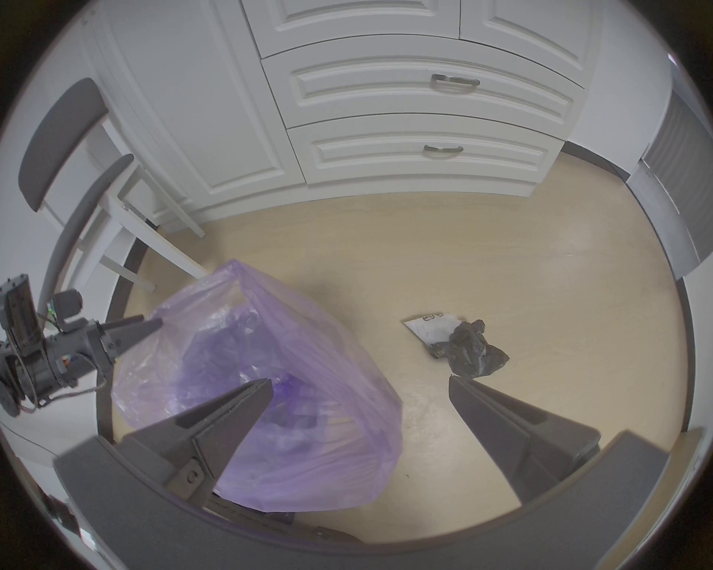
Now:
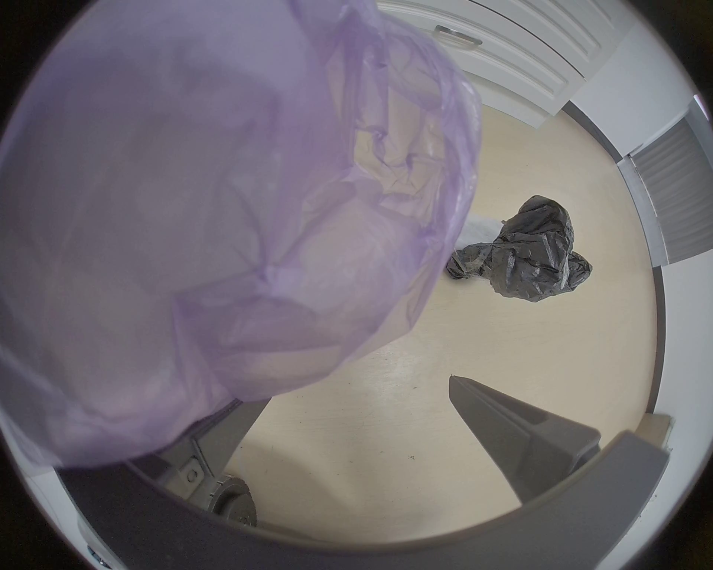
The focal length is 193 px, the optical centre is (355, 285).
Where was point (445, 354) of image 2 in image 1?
[429, 406]
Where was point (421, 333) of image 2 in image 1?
[412, 393]
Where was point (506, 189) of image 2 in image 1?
[486, 279]
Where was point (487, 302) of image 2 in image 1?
hidden
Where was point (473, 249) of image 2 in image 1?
[439, 345]
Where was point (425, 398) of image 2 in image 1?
[415, 434]
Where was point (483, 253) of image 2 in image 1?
[444, 347]
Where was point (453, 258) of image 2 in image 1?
[430, 349]
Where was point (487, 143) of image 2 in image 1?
[473, 238]
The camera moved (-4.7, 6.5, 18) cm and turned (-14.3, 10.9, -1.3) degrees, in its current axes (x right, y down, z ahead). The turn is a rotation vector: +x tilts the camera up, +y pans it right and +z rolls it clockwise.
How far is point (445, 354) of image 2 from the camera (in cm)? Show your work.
In image 1: (429, 406)
Lens distortion: too large to triangulate
Estimated depth ≈ 23.8 cm
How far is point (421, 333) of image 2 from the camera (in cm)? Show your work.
In image 1: (412, 393)
Lens distortion: too large to triangulate
Estimated depth ≈ 24.1 cm
